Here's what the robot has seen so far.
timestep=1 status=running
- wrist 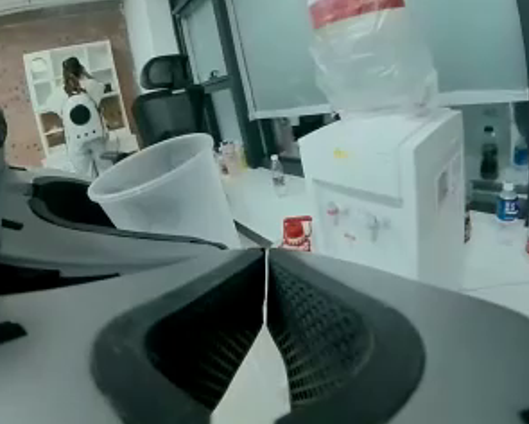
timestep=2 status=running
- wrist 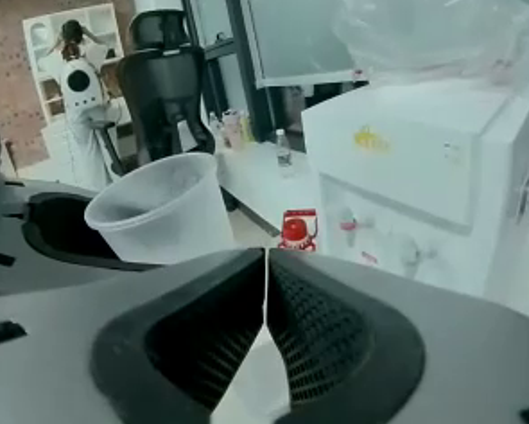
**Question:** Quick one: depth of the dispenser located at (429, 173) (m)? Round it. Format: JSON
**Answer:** {"result_m": 0.25}

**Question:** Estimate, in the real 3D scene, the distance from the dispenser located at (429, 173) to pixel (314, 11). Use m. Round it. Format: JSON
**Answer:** {"result_m": 1.07}

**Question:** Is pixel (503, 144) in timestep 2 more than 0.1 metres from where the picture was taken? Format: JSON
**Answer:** {"result": true}

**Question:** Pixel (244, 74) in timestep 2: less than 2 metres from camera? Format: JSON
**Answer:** {"result": true}

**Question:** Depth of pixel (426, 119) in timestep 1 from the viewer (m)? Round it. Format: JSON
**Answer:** {"result_m": 0.47}

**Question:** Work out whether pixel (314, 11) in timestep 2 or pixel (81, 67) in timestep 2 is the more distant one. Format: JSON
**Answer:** {"result": "pixel (81, 67) in timestep 2"}

